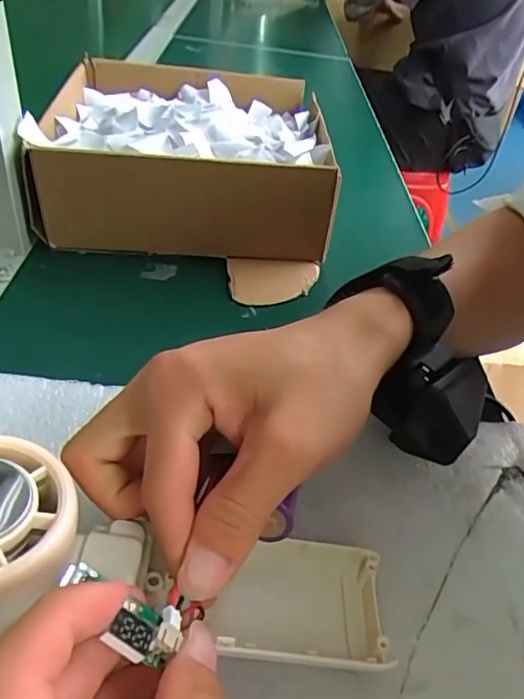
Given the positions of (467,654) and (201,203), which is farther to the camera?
(201,203)

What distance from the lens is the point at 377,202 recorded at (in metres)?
0.86

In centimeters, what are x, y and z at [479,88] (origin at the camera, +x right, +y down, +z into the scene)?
(48.1, -57.8, 122.9)

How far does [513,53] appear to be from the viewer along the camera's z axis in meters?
1.23

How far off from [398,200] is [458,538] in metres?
0.73

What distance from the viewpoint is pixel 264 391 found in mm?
184

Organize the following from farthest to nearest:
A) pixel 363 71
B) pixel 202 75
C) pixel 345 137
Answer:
pixel 363 71
pixel 345 137
pixel 202 75

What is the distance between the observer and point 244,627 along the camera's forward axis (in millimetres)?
197

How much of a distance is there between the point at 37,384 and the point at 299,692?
0.590ft

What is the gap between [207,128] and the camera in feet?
1.30

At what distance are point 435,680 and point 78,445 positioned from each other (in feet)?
0.49

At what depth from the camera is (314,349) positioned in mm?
199

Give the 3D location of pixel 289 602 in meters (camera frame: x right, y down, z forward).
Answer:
(0.010, 0.093, 0.204)

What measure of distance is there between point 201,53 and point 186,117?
0.64 m

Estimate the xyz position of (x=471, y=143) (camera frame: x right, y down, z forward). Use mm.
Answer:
(485, -479, 1290)

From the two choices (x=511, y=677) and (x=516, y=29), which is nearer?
(x=511, y=677)

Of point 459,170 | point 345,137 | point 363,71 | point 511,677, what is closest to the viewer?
point 511,677

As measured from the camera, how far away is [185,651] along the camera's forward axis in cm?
15.3

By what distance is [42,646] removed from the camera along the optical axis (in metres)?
0.12

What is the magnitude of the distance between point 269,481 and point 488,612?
10.9 centimetres

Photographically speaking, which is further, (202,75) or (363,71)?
(363,71)

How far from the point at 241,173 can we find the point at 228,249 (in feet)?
0.19

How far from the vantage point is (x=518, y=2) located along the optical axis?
1.16 metres
